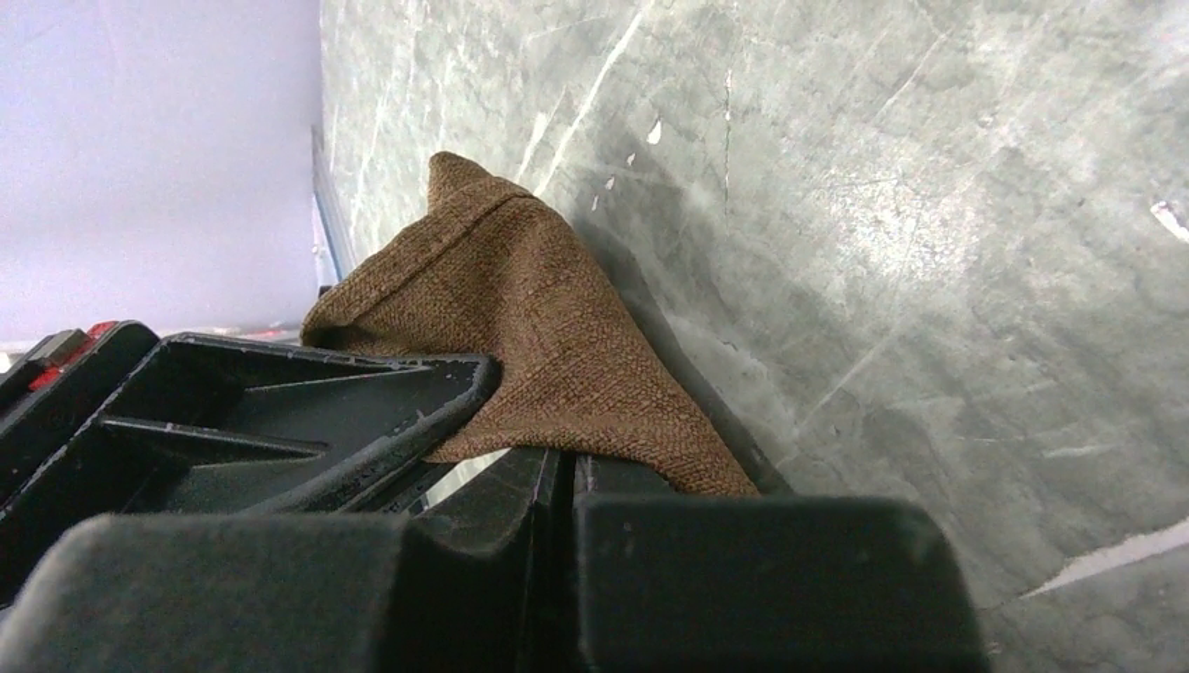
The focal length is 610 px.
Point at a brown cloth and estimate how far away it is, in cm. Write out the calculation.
Location: (484, 281)
Opposite edges: (470, 457), (618, 298)
Size in pixels = √((618 - 470)² + (457 - 298)²) = 217 px
Physical size ≈ 4.6 cm
Distance from the camera = focal length × physical size / size in pixels = 610 × 4.6 / 217 = 12.9 cm
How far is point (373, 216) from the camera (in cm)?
39.9
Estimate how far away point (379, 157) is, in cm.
36.0
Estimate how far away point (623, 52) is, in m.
0.134
